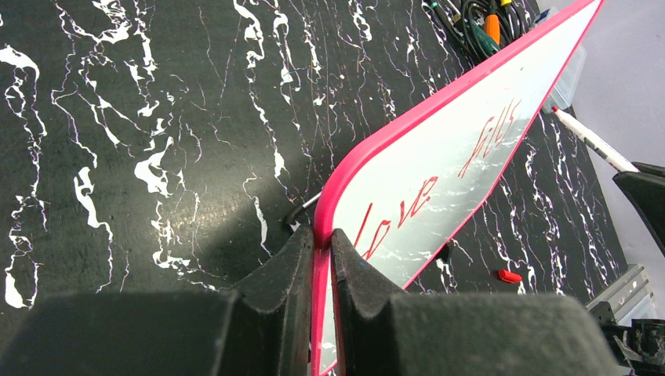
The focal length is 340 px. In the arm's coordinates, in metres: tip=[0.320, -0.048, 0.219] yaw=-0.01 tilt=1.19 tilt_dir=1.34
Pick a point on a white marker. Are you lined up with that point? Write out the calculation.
White marker: at (583, 132)
Where the gripper would land if it went straight down: (219, 257)
Error right in the picture ≈ 0.247 m
Error up in the picture ≈ 0.099 m
Picture right, in the arm's axes = (cos(yaw), sin(yaw)) = (cos(-0.01), sin(-0.01)) = (1.000, -0.010)
Picture up, in the arm's axes = (-sin(yaw), cos(yaw)) = (0.010, 1.000)
Move = error right × picture right + error up × picture up = 0.247 × (1.000, -0.010) + 0.099 × (0.010, 1.000) = (0.248, 0.097) m
Goal = tip + move = (0.320, -0.048) + (0.248, 0.097) = (0.568, 0.049) m
Distance to move = √(0.248² + 0.097²) = 0.266 m
Lined up (within 0.02 m)? 0.266 ≥ 0.02, so no
